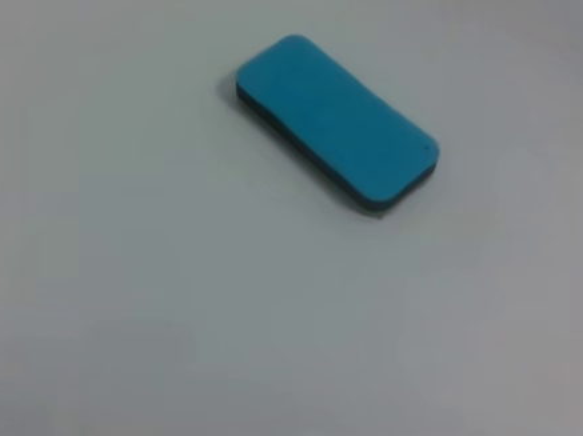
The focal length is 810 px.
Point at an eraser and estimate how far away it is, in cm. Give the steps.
Location: (335, 122)
Opposite edges: (259, 55), (415, 188)
Apparent span = sqrt((415 - 259)^2 + (188 - 55)^2) = 205 px
Physical span ≈ 10.5 cm
Depth = focal length * physical span / apparent span = 810 * 10.5 / 205 = 41.5 cm
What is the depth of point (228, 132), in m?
0.398
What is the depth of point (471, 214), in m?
0.376
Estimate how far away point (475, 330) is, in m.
0.348
